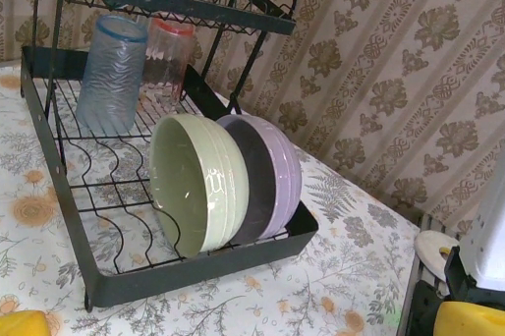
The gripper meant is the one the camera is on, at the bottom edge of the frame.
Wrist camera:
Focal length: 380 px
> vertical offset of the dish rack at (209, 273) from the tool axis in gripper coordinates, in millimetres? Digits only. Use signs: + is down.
192
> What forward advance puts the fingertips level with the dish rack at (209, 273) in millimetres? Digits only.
258
